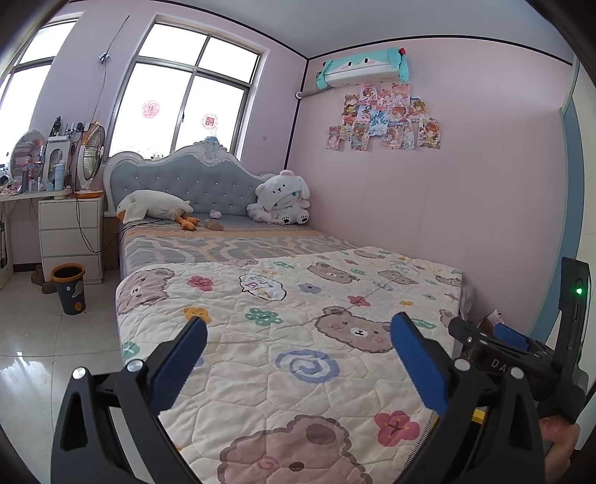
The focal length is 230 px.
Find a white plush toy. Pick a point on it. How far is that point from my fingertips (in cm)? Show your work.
Where the fingertips would meet: pixel (297, 313), depth ≈ 13.1 cm
White plush toy: pixel (279, 200), depth ≈ 236.6 cm
Forward = object depth - fingertip depth = 236.6 - 13.1 = 223.5 cm
Right of the fingertips ≈ -19.2 cm
Down from the fingertips ≈ -58.9 cm
Distance = √(forward² + right² + down²) = √(223.5² + (-19.2)² + (-58.9)²) = 231.9 cm
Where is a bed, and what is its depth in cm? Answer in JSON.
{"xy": [283, 335], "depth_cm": 49.8}
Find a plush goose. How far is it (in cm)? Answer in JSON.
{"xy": [152, 208], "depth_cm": 149.2}
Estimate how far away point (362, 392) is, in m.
0.34
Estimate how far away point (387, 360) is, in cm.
44.9
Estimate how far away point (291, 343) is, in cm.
47.2
